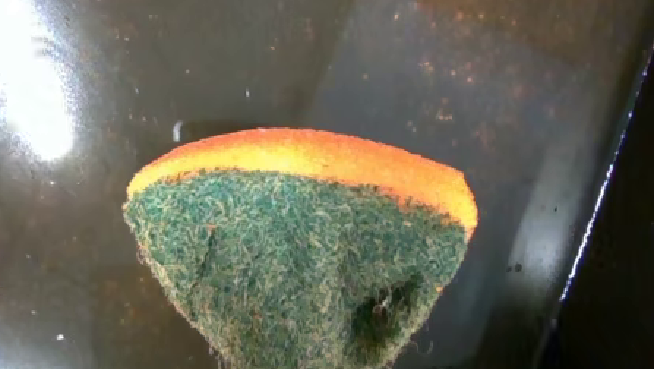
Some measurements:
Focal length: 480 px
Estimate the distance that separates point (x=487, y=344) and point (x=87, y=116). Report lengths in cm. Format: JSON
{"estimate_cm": 12.0}

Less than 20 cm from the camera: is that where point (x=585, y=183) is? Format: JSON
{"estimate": true}

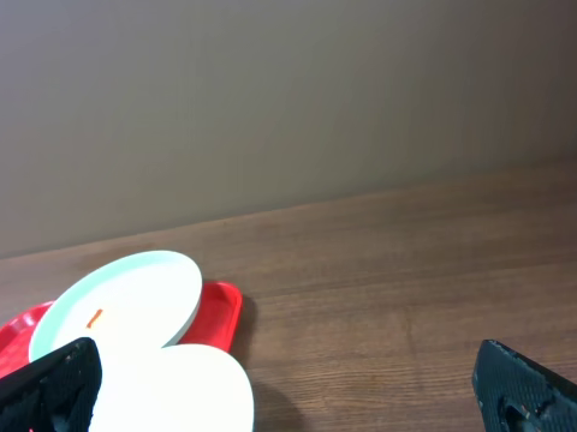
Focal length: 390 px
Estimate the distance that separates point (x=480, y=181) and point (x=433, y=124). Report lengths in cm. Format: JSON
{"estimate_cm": 11.0}

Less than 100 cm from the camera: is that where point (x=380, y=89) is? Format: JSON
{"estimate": true}

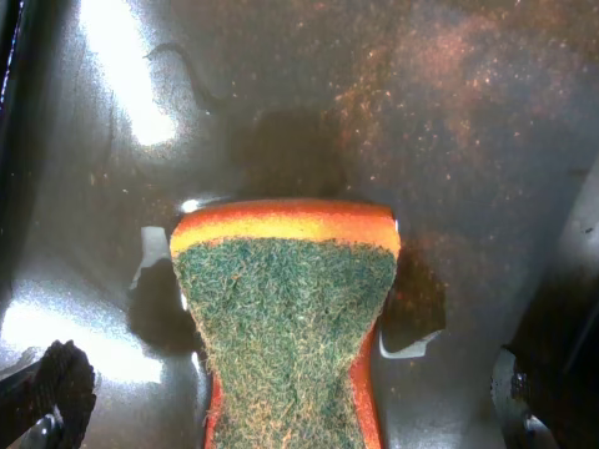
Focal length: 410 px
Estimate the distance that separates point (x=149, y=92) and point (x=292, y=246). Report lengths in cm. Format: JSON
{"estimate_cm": 6.1}

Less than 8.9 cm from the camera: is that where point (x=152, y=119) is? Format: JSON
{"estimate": false}

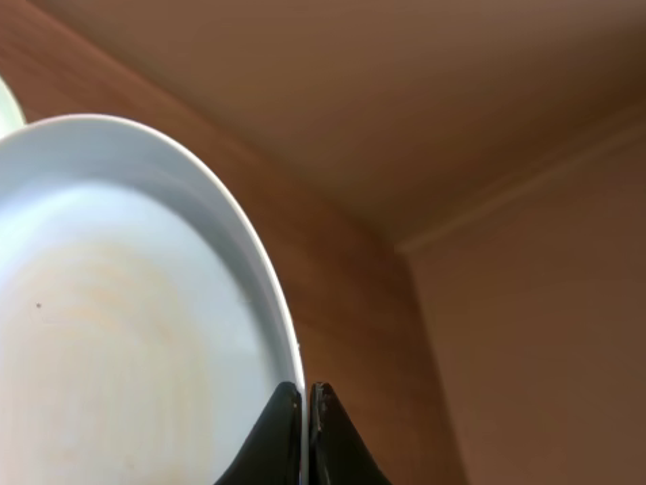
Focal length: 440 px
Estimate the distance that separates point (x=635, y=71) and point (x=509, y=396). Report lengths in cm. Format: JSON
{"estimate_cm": 49.4}

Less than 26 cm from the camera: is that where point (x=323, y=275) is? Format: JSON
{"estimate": false}

